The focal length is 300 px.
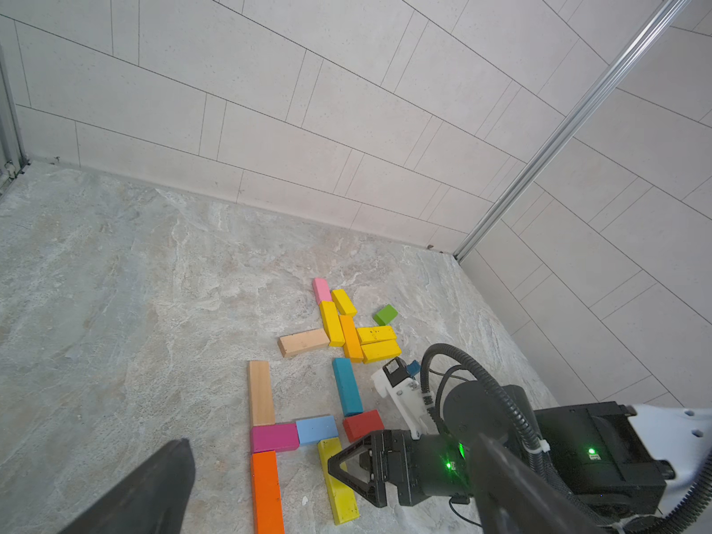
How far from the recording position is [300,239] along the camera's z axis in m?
0.67

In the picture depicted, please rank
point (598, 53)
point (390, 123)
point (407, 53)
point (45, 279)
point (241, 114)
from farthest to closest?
point (598, 53), point (390, 123), point (407, 53), point (241, 114), point (45, 279)

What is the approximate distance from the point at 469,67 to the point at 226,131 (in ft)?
1.74

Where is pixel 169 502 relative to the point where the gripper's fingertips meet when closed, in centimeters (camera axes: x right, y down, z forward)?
(-4.3, 0.5, -1.9)

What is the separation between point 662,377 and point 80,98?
1.22m

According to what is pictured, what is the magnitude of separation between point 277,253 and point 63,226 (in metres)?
0.34

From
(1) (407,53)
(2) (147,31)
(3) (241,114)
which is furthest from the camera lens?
(1) (407,53)

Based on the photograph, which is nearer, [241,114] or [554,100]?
[241,114]

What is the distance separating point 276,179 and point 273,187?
21 millimetres

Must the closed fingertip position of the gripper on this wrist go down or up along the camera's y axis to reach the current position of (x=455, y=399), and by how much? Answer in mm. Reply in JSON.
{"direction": "down", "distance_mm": 60}

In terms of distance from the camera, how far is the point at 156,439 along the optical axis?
0.993 feet

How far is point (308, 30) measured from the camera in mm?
534

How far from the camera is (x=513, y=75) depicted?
0.73 metres

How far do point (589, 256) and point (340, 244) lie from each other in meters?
0.63

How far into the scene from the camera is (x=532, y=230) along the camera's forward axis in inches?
36.21

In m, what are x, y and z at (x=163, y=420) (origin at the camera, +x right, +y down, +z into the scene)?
(-0.222, 0.164, 0.318)

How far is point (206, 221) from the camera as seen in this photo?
0.57 metres

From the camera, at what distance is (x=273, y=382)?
41.5 centimetres

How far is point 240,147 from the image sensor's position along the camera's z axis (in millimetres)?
618

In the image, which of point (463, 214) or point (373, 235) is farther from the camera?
point (463, 214)

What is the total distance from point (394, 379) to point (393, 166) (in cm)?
55.1

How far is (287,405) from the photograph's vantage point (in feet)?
1.32

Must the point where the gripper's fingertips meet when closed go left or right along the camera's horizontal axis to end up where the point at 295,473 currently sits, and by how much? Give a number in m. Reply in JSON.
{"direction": "left", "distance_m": 0.067}

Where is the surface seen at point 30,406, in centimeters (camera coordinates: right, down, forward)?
(-33.0, 13.1, 27.0)

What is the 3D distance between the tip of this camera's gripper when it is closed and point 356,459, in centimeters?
35.3

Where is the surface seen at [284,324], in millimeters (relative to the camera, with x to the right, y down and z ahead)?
(-123, 91, 492)

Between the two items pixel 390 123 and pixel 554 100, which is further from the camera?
pixel 554 100
